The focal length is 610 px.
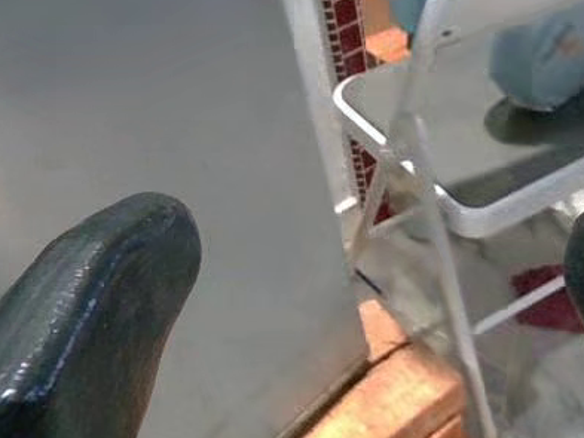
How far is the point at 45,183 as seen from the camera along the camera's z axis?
0.418 metres

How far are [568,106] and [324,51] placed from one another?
43.0 cm

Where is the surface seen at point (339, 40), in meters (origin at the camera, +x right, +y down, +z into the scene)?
(0.083, -0.311, 1.030)

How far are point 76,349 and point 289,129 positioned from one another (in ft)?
1.614

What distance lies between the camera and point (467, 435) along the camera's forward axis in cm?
85.5

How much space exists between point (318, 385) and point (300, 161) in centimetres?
31.2

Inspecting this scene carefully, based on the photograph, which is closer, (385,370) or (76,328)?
(76,328)

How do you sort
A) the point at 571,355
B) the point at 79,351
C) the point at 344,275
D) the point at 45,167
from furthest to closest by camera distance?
1. the point at 571,355
2. the point at 344,275
3. the point at 45,167
4. the point at 79,351

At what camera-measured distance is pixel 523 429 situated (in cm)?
88.6

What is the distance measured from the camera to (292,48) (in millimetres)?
518

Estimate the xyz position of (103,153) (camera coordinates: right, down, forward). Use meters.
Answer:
(-0.133, -0.047, 0.436)

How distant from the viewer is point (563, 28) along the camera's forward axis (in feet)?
2.194

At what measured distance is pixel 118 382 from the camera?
0.075 m

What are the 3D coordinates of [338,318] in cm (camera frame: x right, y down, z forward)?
(5.6, 11.9, 72.5)

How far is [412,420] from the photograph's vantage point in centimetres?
75.4

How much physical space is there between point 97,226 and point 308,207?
1.740 feet

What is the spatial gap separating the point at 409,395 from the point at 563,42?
482 millimetres

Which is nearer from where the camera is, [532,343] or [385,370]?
[385,370]

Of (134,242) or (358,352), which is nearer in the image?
(134,242)

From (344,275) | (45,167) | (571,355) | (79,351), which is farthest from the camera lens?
(571,355)

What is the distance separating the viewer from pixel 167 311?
0.303ft

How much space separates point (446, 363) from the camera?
2.588 ft
